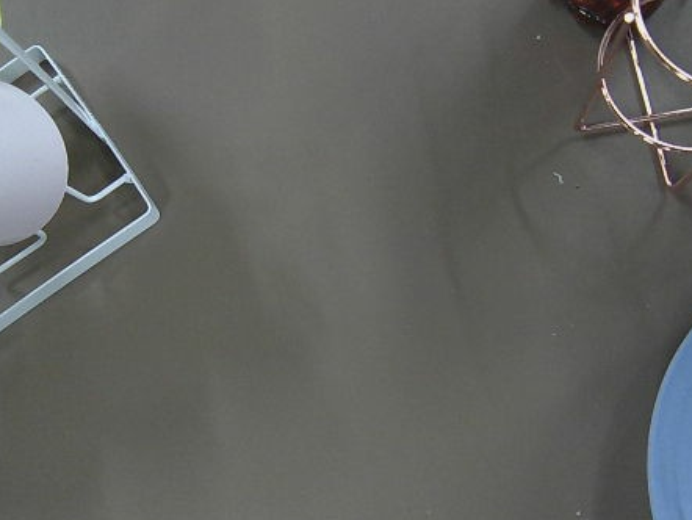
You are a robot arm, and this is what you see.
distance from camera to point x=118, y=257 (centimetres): 41.6
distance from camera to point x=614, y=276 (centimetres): 38.9
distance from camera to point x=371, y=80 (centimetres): 42.9
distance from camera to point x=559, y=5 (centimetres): 43.0
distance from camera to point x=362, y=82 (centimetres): 42.9
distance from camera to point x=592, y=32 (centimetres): 42.4
